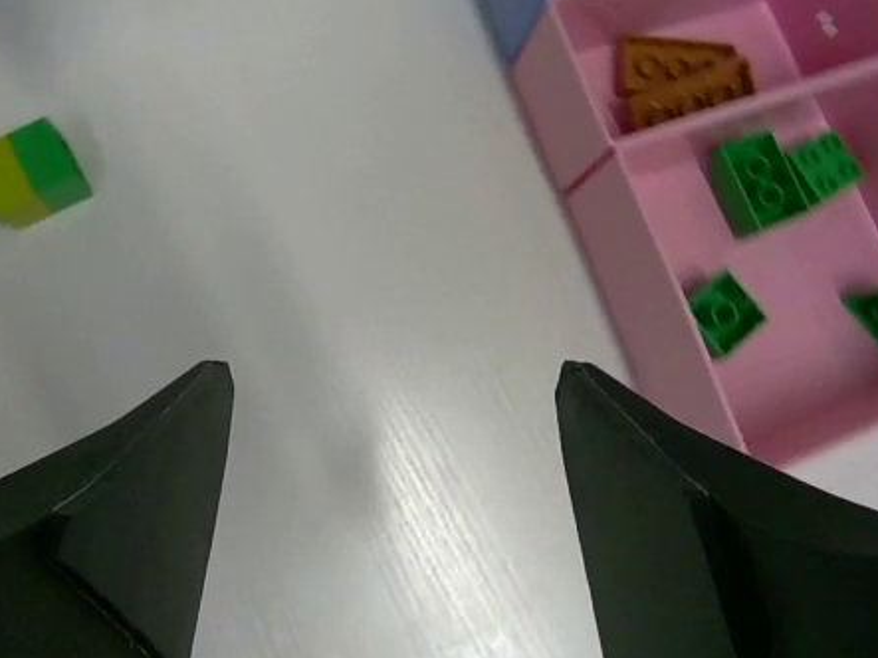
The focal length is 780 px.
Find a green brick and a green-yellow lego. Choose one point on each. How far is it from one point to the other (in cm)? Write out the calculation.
Green brick: pixel (726, 312), depth ≈ 37.8 cm
Green-yellow lego: pixel (26, 173), depth ≈ 34.1 cm
Offset in the image plane ≈ 32.9 cm
Depth offset = 37.8 − 34.1 = 3.7 cm
Total distance = √(offset in the image plane² + depth offset²) = √(32.9² + 3.7²) = 33.1 cm
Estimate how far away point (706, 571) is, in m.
0.077
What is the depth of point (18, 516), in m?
0.077
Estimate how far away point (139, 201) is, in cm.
37.5
